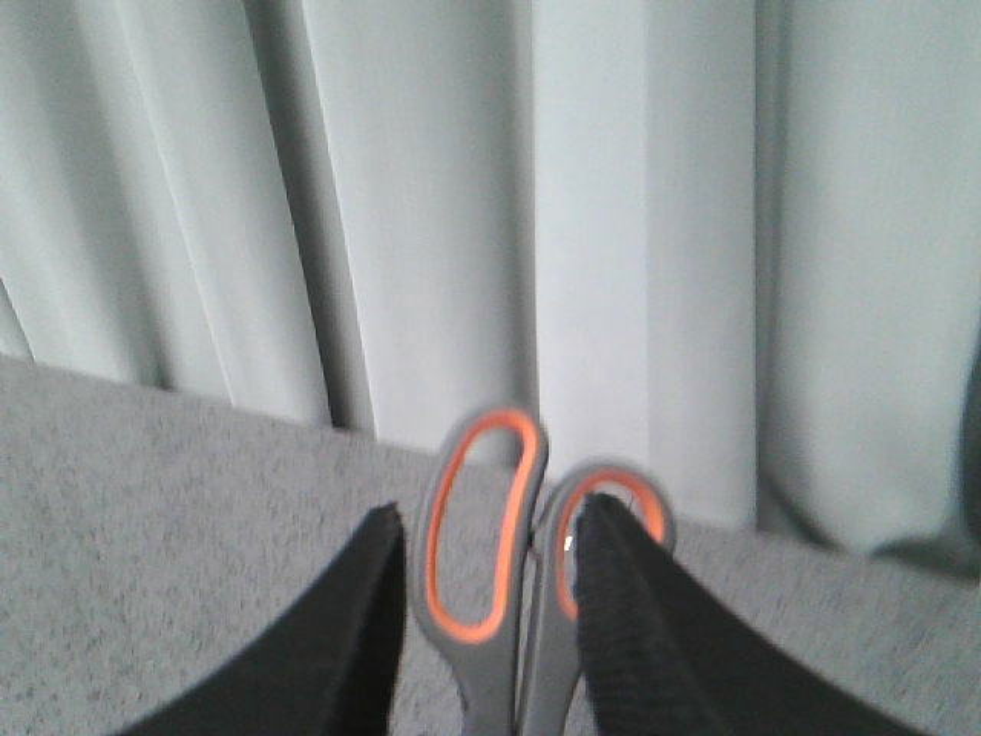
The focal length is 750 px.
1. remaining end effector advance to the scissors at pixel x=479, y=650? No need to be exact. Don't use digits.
three inches
